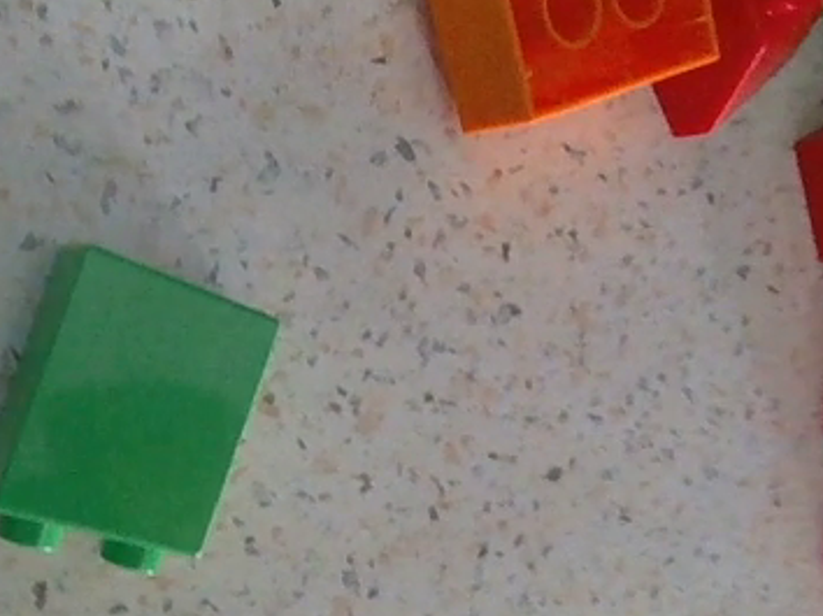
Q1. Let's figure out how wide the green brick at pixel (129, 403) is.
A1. around 3.4 cm

